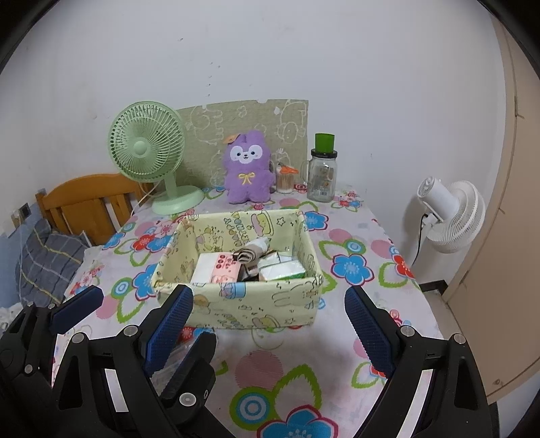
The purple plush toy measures 4.8 in across.
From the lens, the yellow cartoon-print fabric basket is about 8.7 in away.
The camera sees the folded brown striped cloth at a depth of 10.0 in.
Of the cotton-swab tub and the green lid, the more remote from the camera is the cotton-swab tub.
